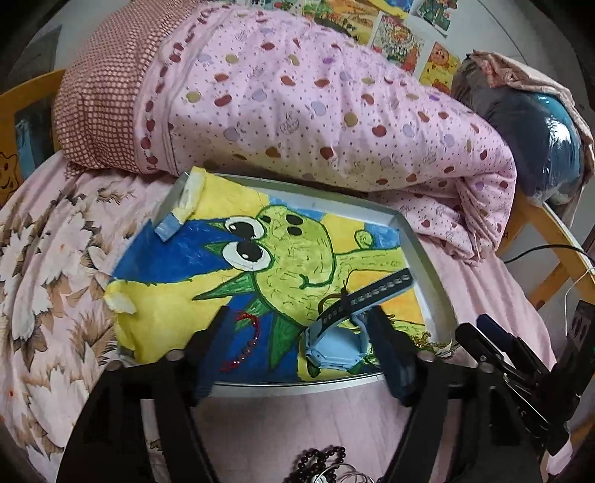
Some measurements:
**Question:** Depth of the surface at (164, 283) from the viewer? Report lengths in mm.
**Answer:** I'd estimate 192 mm.

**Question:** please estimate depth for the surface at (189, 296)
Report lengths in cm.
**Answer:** Estimated at 19.6 cm.

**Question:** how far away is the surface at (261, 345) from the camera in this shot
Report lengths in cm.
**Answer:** Maybe 18.6 cm.

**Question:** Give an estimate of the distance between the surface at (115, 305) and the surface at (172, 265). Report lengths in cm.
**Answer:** ~9.3 cm

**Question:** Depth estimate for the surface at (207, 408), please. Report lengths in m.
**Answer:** 0.135 m from the camera.

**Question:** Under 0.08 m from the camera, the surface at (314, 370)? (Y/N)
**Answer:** N.

